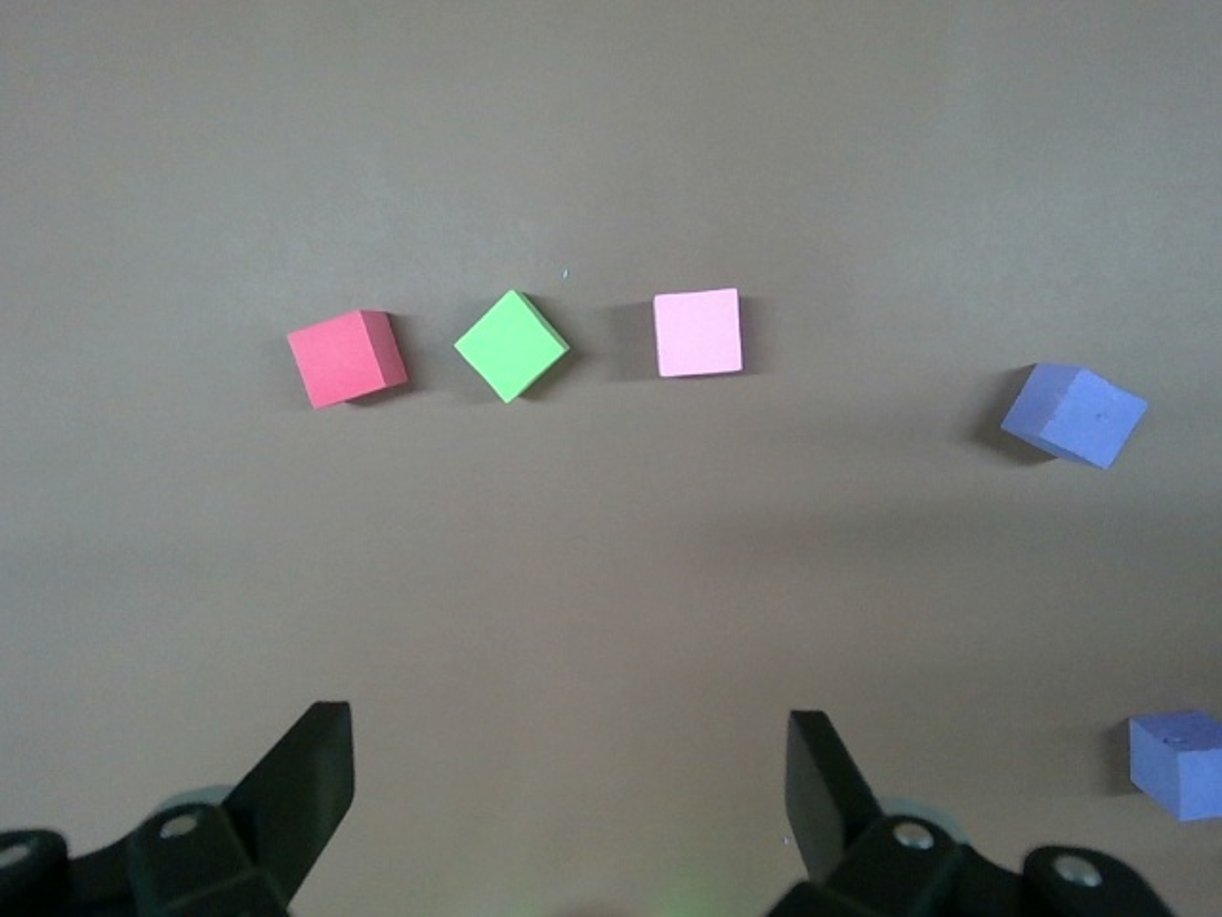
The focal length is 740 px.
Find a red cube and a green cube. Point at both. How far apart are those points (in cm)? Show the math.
Red cube: pixel (348, 356), depth ≈ 55.8 cm
Green cube: pixel (512, 344), depth ≈ 55.7 cm
Gap across the image ≈ 12.5 cm
Depth gap = 55.8 - 55.7 = 0.1 cm
Total distance = √(gap across the image² + depth gap²) = √(12.5² + 0.1²) = 12.5 cm
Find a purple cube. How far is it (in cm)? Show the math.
Position in the image: (1175, 767)
Edge pixels: (1175, 713), (1175, 816)
Size in pixels = 816 - 713 = 103 px
Actual size ≈ 8.5 cm
Distance = focal length × actual size / size in pixels = 740 × 8.5 / 103 = 61.1 cm
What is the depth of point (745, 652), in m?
0.649
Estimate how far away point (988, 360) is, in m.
0.601
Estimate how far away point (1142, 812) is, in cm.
66.8
